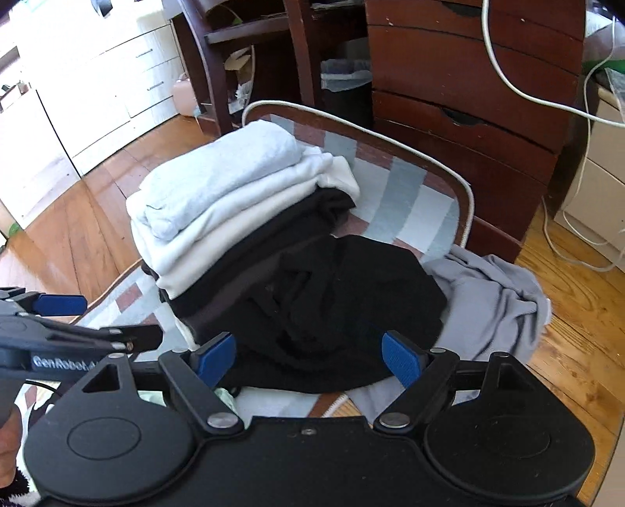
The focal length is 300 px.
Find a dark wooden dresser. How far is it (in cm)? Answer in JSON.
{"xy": [441, 99], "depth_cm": 39.1}
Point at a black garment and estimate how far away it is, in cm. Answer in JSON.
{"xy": [309, 330], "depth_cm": 38.6}
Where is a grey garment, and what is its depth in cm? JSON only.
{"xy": [498, 309], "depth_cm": 35.0}
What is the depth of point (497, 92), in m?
0.311
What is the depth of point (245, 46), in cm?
60.8
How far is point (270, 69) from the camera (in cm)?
80.2
